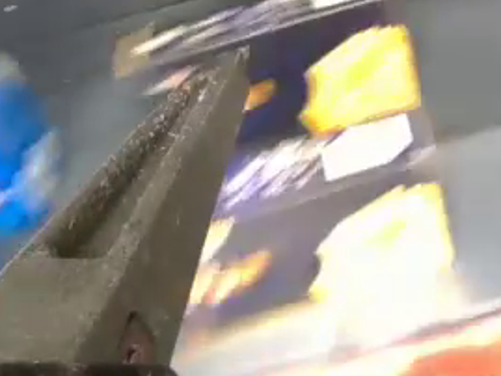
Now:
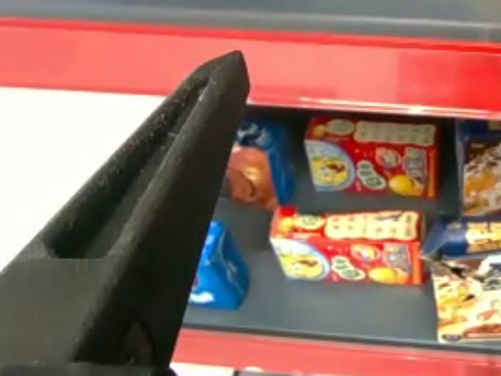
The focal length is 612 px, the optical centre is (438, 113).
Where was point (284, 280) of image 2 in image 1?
out of view
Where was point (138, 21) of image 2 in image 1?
out of view
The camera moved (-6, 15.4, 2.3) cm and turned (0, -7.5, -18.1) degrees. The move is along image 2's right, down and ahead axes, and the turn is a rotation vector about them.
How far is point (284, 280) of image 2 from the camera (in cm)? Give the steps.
Same point in image 1: out of view, so can't triangulate
Estimated depth ≈ 62.9 cm
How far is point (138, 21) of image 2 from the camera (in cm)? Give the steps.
Same point in image 1: out of view, so can't triangulate
Estimated depth ≈ 31.2 cm
